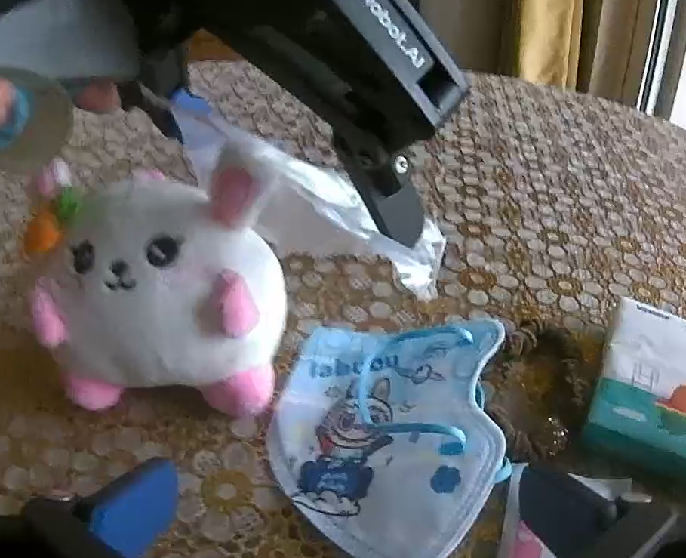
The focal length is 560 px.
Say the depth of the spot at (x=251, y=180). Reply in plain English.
About 18.1 cm from the camera.
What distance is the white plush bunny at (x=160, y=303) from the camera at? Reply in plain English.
I'd estimate 19.1 cm.
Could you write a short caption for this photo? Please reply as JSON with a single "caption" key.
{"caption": "A robot arm reaches over a patterned tabletop with a plush toy and a cartoon face mask"}
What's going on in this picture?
A black robot arm hovers over a patterned table holding a round white and pink plush toy, a light blue cartoon face mask, a clear plastic wrapper, a dark scrunchie-like loop and a white and green packet.
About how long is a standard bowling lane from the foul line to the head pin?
It is 60 feet, or about 18.3 metres, from the foul line to the head pin.
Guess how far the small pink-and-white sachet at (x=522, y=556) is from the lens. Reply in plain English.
I'd say 16.8 cm.
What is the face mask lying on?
The face mask is lying on a table covered with a brown floral-patterned cloth.
